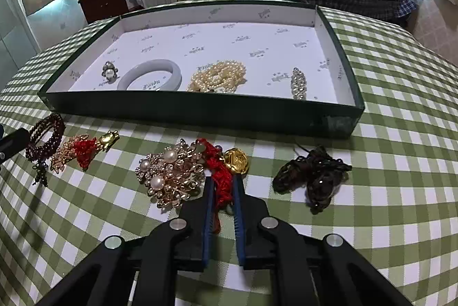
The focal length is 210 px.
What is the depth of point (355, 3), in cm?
60.9
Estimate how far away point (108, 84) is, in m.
0.22
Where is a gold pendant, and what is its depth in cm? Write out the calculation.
Pixel: (236, 161)
Edge pixels: (228, 149), (246, 173)
Apparent size = sqrt((246 - 228)^2 + (173 - 149)^2) = 30 px
True size: about 2.0 cm
Depth = focal length * true size / apparent size = 210 * 2.0 / 30 = 14.0 cm
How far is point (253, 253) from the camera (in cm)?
6.5
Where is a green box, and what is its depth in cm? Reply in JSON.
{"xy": [195, 114], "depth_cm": 15.4}
